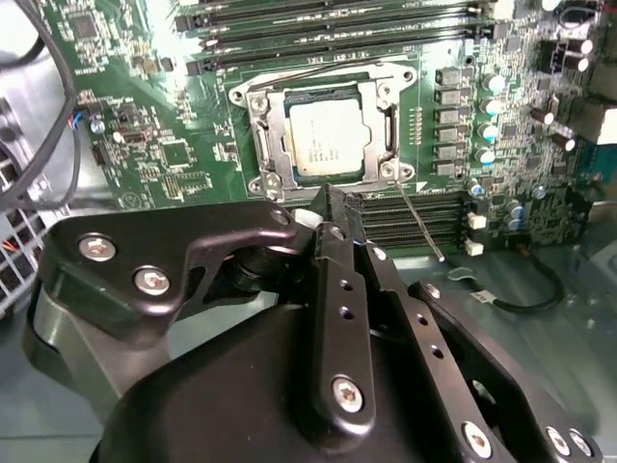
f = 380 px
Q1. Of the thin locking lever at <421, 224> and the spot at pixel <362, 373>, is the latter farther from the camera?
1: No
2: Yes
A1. 1: No

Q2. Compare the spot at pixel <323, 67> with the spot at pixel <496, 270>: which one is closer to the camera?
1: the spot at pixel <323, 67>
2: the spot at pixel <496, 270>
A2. 1: the spot at pixel <323, 67>

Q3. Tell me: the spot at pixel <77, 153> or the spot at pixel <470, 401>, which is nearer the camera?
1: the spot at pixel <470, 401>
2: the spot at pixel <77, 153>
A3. 1: the spot at pixel <470, 401>

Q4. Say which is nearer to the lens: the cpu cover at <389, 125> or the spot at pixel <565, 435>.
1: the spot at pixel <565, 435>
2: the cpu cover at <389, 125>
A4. 1: the spot at pixel <565, 435>

